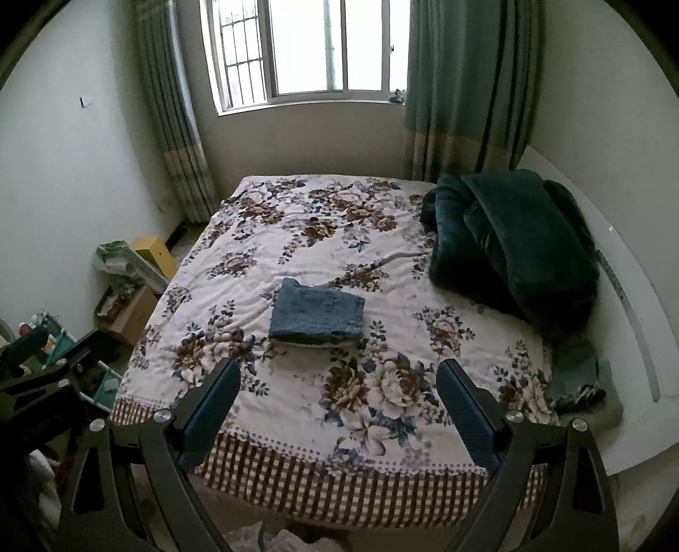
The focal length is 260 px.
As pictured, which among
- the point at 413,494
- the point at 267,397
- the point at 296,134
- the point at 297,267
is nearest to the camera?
the point at 413,494

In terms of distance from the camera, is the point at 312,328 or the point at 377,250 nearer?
the point at 312,328

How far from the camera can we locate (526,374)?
0.71 m

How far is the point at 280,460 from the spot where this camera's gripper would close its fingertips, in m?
0.65

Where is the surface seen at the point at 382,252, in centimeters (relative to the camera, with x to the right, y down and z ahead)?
(19.0, -15.0, 111.4)

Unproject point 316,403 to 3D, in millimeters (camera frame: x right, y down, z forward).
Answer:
(-66, 337, 701)

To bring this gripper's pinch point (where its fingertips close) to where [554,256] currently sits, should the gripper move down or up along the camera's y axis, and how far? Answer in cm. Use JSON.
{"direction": "up", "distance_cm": 13.8}

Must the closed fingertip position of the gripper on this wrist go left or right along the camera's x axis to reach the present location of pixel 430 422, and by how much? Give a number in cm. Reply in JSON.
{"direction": "right", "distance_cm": 26.4}

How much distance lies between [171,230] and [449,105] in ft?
7.76

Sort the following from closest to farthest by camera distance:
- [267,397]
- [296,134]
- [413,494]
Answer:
[413,494]
[267,397]
[296,134]

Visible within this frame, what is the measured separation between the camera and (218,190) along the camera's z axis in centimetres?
200.9

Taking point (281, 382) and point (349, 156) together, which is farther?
point (349, 156)

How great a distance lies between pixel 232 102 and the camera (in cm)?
154.4

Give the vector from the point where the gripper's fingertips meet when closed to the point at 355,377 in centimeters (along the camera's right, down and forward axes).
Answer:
(4.8, 23.9, 62.6)

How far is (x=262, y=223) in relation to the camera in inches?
50.31

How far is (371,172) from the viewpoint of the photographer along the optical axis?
1.74 meters

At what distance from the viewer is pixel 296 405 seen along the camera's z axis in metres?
0.69

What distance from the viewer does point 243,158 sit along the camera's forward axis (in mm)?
1759

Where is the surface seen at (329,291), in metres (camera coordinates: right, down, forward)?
(-0.032, 0.017, 0.903)

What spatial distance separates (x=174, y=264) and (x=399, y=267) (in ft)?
5.37

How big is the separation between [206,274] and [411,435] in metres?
1.03

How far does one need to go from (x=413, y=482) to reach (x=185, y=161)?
2331 mm

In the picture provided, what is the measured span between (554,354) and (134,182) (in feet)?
8.78

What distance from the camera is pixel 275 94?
1447 millimetres

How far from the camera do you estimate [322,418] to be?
0.67 metres

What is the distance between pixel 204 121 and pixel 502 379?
93.68 inches
